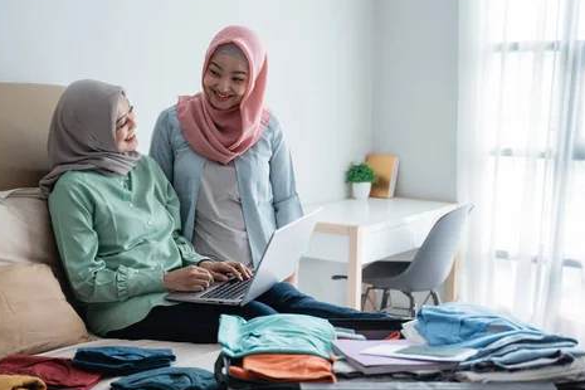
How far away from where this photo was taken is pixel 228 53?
258 cm

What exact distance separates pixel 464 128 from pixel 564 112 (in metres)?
0.46

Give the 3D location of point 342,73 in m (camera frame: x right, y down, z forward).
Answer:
(0.24, -0.57, 3.94)

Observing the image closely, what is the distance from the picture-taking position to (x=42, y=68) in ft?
8.35

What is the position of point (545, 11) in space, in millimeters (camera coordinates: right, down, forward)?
(1068, -773, 3575)

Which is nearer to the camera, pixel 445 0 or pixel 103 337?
pixel 103 337

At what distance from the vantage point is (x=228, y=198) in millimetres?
2686

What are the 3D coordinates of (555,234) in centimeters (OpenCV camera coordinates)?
(112, 17, 358)

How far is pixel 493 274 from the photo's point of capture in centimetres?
377

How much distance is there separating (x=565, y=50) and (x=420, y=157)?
859 millimetres

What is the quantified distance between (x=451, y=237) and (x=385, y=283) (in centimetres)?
32

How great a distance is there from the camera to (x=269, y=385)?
1527 millimetres

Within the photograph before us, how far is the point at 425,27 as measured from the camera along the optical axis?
13.1 feet

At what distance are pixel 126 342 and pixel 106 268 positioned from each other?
209mm

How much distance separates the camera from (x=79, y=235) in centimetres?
218

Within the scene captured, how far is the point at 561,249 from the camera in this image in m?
3.59

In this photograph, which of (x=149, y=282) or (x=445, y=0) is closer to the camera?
(x=149, y=282)

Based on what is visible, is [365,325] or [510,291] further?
[510,291]

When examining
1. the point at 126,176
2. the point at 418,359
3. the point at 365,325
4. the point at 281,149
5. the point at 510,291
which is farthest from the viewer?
the point at 510,291

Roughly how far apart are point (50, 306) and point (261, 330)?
59cm

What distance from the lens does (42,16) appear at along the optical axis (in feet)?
8.28

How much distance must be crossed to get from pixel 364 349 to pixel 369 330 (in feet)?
1.01

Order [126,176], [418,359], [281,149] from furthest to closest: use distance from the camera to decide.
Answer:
1. [281,149]
2. [126,176]
3. [418,359]
